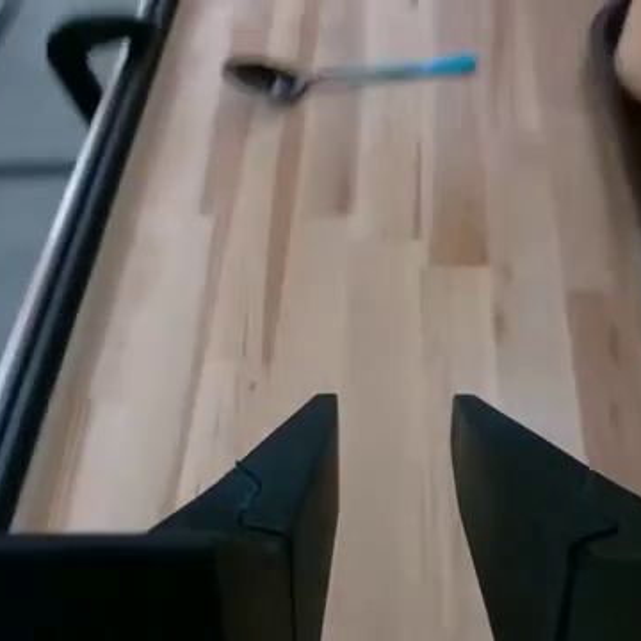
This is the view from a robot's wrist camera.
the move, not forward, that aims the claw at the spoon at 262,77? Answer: Left by 0.084 m, then up by 0.086 m.
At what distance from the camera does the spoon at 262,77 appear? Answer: ~0.465 m.
